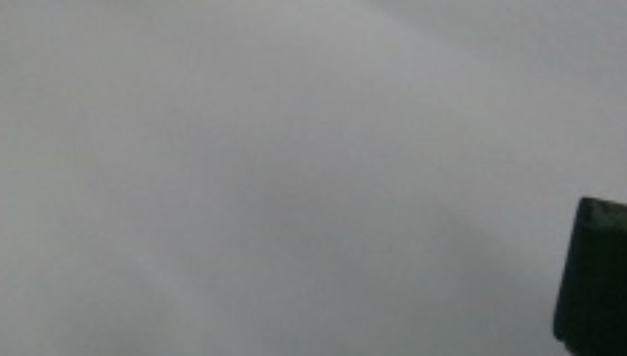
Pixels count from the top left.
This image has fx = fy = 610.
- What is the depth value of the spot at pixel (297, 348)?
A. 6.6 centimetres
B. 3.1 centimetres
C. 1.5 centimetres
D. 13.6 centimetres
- D
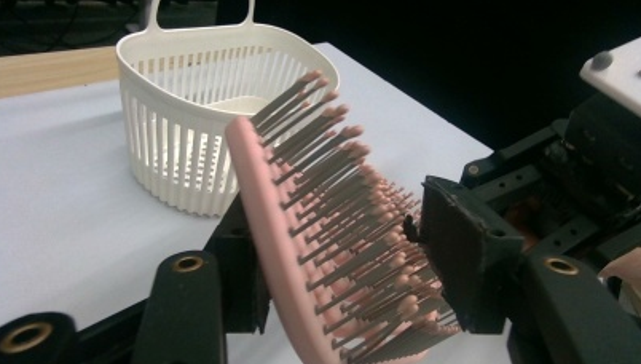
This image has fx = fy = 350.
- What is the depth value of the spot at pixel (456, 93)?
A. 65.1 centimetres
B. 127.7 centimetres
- B
